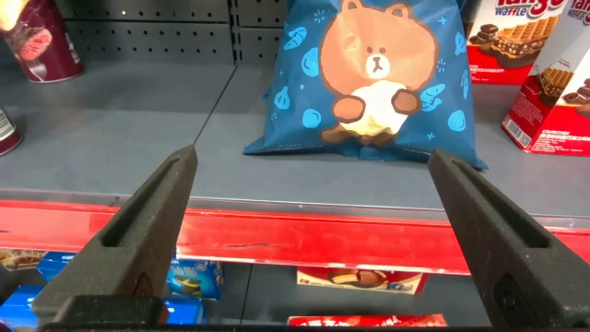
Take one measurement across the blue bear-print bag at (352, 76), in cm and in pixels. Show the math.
Actual size ≈ 16.2 cm
Endpoints: (275, 72), (470, 84)
Size in pixels = √((470 − 275)² + (84 − 72)²) = 195 px
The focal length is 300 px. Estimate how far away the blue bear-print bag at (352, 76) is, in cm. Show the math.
Distance = focal length × actual size ÷ size in pixels = 300 × 16.2 ÷ 195 = 24.9 cm
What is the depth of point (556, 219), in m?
0.225
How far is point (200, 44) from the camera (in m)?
0.457
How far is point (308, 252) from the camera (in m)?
0.236
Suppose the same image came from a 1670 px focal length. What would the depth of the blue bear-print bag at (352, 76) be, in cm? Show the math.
Distance = focal length × actual size ÷ size in pixels = 1670 × 16.2 ÷ 195 = 138.7 cm
